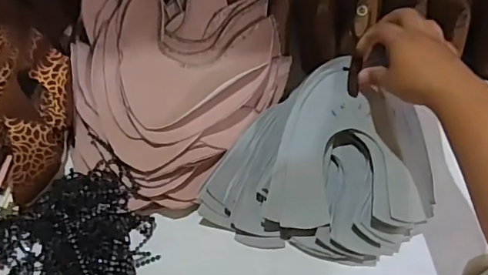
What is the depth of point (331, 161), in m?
0.472
